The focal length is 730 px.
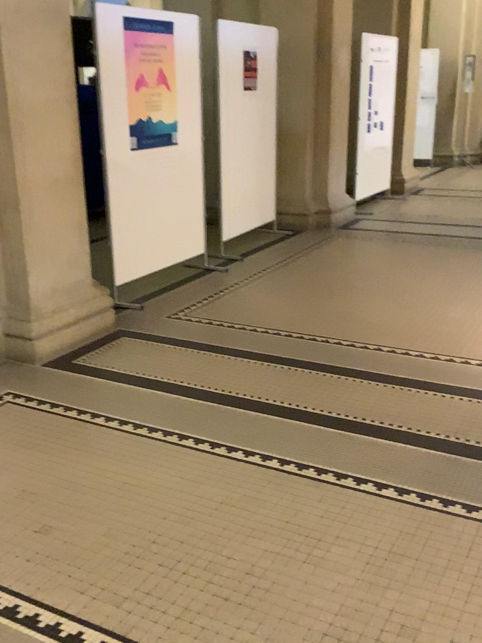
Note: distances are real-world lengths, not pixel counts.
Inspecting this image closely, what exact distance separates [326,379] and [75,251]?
167cm

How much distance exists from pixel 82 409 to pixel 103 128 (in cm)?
218

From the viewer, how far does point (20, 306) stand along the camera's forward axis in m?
4.05

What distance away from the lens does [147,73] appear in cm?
497

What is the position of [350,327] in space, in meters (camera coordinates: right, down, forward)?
(0.67, 0.04, 4.51)

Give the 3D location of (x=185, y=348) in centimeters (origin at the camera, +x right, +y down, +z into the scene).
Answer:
(-33, 16, 427)

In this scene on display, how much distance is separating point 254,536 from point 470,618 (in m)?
0.73

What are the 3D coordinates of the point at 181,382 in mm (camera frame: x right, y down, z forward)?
(-306, 316, 3773)

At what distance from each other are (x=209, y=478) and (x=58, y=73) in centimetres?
245

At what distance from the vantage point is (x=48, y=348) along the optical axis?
4113 mm

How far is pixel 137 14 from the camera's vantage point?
488 cm

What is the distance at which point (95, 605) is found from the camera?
2127 mm

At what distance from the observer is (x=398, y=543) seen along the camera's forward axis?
7.86 feet

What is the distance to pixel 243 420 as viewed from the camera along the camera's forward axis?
10.9 feet

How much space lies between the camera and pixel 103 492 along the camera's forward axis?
2734 mm

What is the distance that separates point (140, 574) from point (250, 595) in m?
0.35

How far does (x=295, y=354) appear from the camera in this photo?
4091 mm
